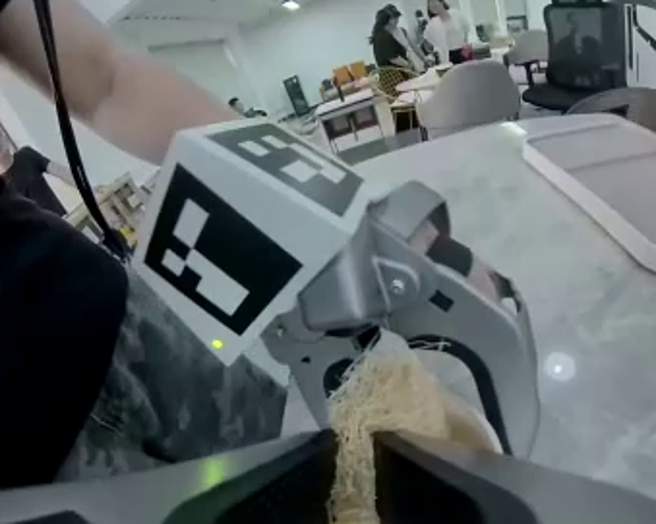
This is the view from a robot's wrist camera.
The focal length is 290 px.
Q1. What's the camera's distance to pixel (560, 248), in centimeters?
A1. Roughly 25.6 centimeters.

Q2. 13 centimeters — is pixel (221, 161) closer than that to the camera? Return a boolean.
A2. True

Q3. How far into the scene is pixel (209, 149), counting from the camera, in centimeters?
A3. Roughly 8.5 centimeters.

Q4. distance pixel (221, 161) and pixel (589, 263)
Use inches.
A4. Roughly 12.9 inches.

